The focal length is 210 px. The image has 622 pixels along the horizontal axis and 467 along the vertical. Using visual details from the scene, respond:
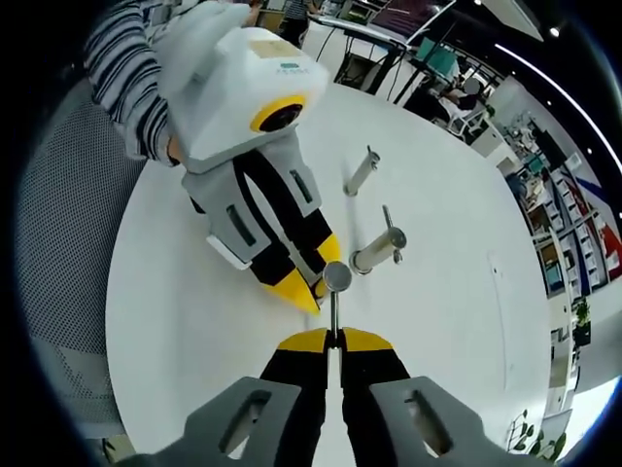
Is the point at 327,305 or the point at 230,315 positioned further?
the point at 327,305

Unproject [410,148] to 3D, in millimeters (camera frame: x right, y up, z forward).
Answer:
(175, 179, 360)

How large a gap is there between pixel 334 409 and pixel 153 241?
0.740 ft

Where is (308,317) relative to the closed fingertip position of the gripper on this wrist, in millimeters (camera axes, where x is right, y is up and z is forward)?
(-17, -7, 42)

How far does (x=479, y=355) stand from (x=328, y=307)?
26.4 cm

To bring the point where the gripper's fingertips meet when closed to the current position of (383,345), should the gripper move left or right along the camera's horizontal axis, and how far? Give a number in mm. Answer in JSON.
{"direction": "right", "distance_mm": 23}

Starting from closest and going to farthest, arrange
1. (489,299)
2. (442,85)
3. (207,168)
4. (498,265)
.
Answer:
(207,168)
(489,299)
(498,265)
(442,85)

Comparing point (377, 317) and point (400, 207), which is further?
point (400, 207)

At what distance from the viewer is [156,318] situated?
0.120m

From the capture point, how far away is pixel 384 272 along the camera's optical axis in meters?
0.212

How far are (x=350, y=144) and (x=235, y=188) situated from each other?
237mm

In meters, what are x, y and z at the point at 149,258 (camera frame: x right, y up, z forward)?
(-0.160, -0.019, 0.137)

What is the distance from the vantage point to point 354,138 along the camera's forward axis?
0.303 meters

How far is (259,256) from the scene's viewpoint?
11.7 cm

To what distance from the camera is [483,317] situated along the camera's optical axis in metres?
0.239

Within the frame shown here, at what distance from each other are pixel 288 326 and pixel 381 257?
97 millimetres

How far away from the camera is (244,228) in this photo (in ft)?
0.365

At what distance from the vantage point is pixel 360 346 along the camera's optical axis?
0.084m

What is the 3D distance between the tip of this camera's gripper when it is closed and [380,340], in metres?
0.046

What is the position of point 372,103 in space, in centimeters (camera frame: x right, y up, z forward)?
(11.7, 31.9, 40.5)

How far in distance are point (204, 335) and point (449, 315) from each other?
0.273m

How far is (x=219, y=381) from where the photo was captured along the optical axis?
11.9 centimetres

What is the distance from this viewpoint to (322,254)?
0.150 meters

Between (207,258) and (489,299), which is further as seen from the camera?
(489,299)

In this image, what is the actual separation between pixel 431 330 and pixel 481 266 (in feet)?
0.617

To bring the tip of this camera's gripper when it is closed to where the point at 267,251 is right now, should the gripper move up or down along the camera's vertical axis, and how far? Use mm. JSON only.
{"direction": "up", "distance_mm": 54}

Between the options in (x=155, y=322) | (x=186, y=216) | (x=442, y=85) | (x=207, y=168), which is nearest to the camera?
(x=207, y=168)
